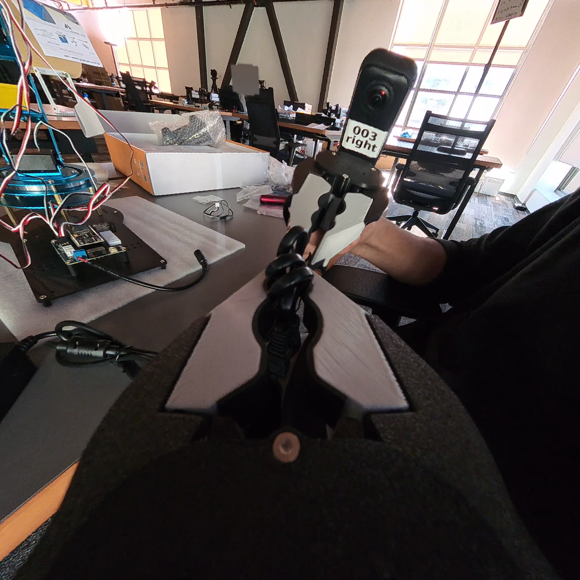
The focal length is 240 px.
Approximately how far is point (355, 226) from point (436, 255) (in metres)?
0.255

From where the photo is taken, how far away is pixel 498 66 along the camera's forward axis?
4287 millimetres

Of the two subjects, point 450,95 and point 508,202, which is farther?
point 450,95

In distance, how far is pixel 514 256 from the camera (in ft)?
0.994

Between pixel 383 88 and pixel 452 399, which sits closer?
pixel 452 399

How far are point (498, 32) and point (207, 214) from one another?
670.3 centimetres

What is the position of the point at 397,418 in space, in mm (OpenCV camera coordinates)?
(27, 32, 61)

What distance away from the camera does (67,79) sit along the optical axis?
115.1 centimetres

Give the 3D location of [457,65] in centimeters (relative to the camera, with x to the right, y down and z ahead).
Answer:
(313.9, -421.5, 456.0)

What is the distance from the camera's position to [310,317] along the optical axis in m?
0.103

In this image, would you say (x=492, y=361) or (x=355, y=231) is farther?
(x=492, y=361)

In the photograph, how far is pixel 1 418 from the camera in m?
0.169

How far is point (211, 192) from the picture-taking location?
61.5cm

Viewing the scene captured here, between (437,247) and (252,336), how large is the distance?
0.395 m

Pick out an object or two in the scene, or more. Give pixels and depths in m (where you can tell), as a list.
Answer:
- dark table (94,408): 0.183 m
- white foam sheet (175,229): 0.421 m
- black plate (142,255): 0.332 m
- open white box (194,166): 0.569 m
- bundled black cable (290,273)

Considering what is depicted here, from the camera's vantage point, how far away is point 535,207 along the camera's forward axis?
3758mm

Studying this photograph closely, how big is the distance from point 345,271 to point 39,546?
0.441 meters

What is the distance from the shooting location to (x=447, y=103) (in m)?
4.868
